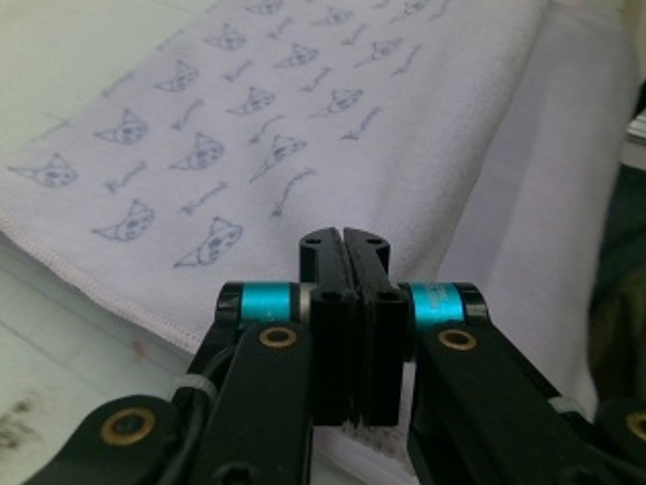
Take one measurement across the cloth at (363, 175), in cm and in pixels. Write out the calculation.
Actual size ≈ 32.9 cm
Endpoints: (7, 159), (607, 187)
Size in pixels = √((607 − 7)² + (187 − 159)²) = 601 px
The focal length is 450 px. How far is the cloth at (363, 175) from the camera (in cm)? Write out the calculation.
Depth = focal length × actual size / size in pixels = 450 × 32.9 / 601 = 24.6 cm
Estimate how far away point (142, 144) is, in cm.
25.1
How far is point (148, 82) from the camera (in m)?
0.28
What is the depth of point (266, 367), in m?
0.07
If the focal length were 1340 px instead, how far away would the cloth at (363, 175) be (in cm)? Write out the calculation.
Depth = focal length × actual size / size in pixels = 1340 × 32.9 / 601 = 73.4 cm
